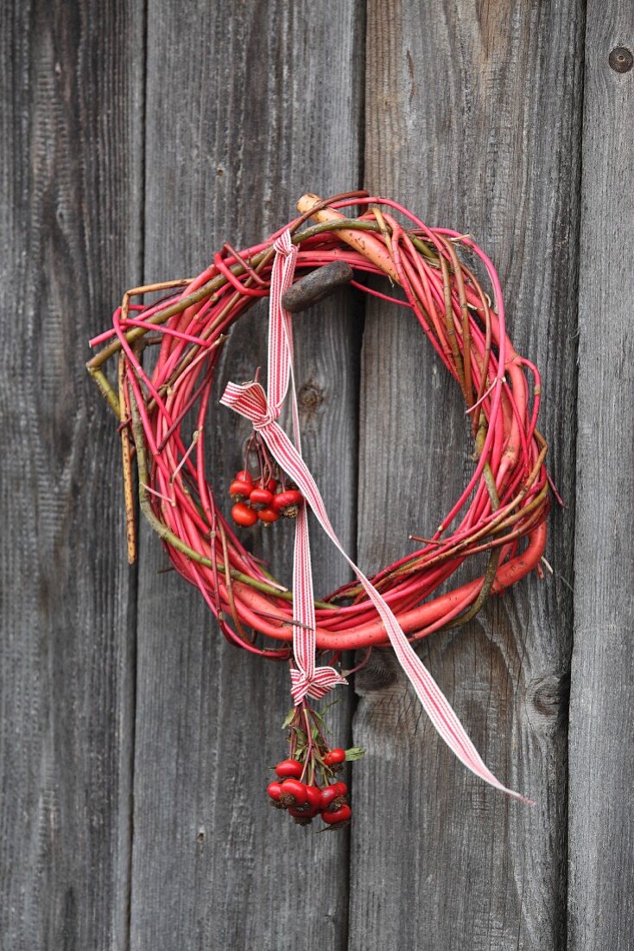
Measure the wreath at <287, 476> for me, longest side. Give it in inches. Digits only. 13.6
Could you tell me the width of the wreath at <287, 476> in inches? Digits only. 9.1
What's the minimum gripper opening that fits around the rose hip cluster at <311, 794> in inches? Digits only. 1.7
